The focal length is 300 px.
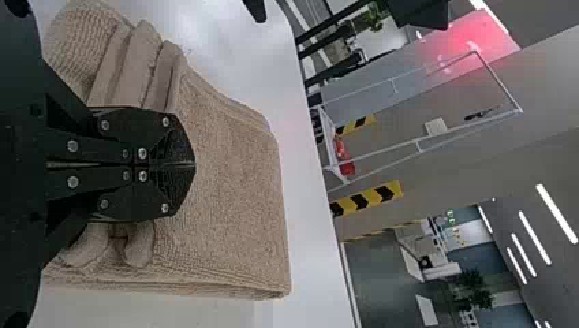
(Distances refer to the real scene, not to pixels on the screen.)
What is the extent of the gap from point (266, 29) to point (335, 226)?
2.062 metres

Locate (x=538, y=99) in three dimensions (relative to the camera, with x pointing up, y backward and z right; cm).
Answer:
(39.0, -180.0, 150.0)

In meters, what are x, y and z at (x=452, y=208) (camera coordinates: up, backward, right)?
(-0.381, -2.456, 1.322)

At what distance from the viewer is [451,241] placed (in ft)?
39.555

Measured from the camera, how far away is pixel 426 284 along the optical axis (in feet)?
24.702

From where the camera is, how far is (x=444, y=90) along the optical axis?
7.083 ft

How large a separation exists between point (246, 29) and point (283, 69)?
0.118 m

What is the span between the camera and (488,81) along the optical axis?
2.018 metres

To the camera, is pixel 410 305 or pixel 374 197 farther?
pixel 410 305

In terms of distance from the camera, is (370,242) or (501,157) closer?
(501,157)

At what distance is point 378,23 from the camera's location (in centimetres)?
969.5

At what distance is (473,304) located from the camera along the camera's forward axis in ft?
37.332

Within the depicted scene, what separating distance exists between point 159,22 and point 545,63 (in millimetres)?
2389

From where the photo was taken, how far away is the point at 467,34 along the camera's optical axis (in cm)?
223.1

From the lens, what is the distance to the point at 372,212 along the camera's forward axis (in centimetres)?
231.7

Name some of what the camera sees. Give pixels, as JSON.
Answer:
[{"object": "towel", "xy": [236, 197]}]

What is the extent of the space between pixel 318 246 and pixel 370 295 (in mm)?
3331
